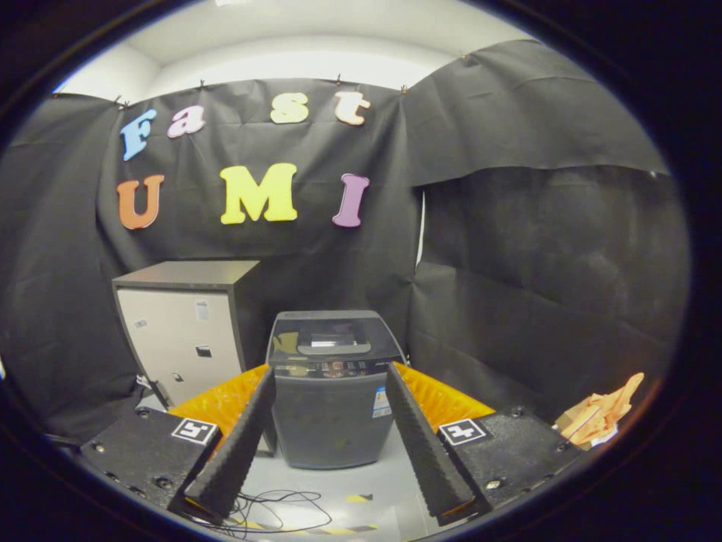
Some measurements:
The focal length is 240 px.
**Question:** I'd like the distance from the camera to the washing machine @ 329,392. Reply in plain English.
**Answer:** The washing machine @ 329,392 sits 52.0 centimeters from the camera.

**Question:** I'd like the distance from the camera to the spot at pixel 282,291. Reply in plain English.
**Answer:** The spot at pixel 282,291 sits 115.8 centimeters from the camera.

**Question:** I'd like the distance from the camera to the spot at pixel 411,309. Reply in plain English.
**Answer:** The spot at pixel 411,309 sits 120.1 centimeters from the camera.

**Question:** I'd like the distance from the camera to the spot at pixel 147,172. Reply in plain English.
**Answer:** The spot at pixel 147,172 sits 75.2 centimeters from the camera.

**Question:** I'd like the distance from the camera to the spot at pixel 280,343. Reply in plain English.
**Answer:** The spot at pixel 280,343 sits 64.2 centimeters from the camera.

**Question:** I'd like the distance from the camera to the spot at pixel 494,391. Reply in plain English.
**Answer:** The spot at pixel 494,391 sits 67.1 centimeters from the camera.

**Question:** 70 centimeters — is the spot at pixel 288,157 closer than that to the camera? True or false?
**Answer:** False

